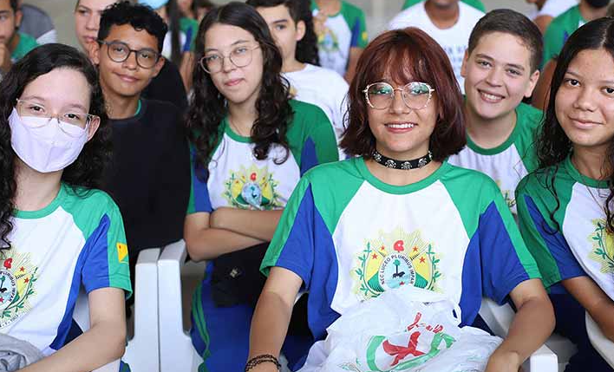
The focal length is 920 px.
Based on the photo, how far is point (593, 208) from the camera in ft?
7.84

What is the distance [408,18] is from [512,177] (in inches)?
95.8

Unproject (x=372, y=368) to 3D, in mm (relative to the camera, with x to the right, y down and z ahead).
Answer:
(154, 427, 2163)

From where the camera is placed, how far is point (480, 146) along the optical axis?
303cm

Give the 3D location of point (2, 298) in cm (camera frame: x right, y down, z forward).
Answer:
(-76, 28, 231)

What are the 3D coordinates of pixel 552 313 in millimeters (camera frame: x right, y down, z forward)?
(595, 308, 2218)

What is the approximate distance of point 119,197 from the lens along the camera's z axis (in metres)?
3.11

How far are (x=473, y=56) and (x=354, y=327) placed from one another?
4.13ft

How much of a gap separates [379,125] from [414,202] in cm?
21

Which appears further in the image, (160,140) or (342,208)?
(160,140)

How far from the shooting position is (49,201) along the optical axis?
241cm

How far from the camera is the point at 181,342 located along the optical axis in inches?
111

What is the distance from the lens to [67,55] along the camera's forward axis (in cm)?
241

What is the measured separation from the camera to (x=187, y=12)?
6.78 metres

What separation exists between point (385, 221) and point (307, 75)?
5.72 feet

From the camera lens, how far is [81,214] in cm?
239

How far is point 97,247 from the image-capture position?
93.5 inches

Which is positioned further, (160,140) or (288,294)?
(160,140)

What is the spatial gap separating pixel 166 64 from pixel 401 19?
5.72 feet

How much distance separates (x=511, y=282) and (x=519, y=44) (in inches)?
41.5
